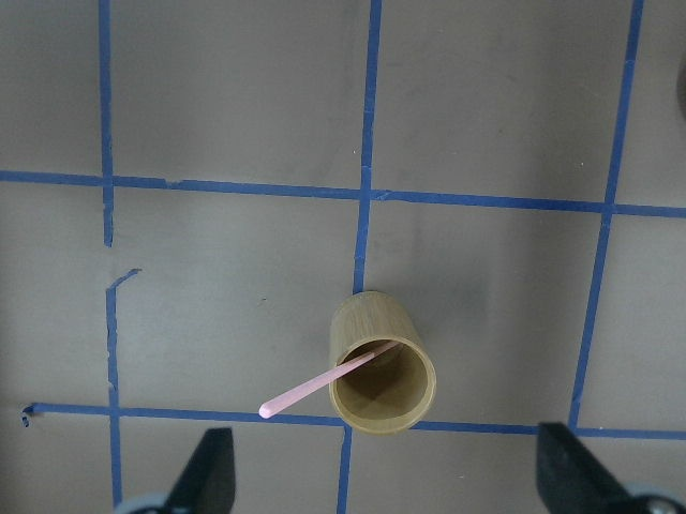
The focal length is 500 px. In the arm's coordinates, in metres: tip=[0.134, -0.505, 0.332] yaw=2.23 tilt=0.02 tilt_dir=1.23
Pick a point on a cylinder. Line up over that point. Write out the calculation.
Cylinder: pixel (370, 318)
Going straight down, the gripper lands at: (353, 271)
Offset right in the picture ≈ 0.011 m
Offset up in the picture ≈ -0.027 m
Picture right, in the arm's axes = (cos(yaw), sin(yaw)) = (cos(2.23), sin(2.23)) = (-0.612, 0.790)
Picture up, in the arm's axes = (-sin(yaw), cos(yaw)) = (-0.790, -0.612)
Move = offset right · picture right + offset up · picture up = 0.011 · (-0.612, 0.790) + (-0.027) · (-0.790, -0.612) = (0.015, 0.025) m
Goal = tip + move = (0.134, -0.505) + (0.015, 0.025) = (0.149, -0.480) m
Length of the move = √(0.015² + 0.025²) = 0.029 m
Lined up before moving (within 0.02 m)? 0.029 ≥ 0.02, so no
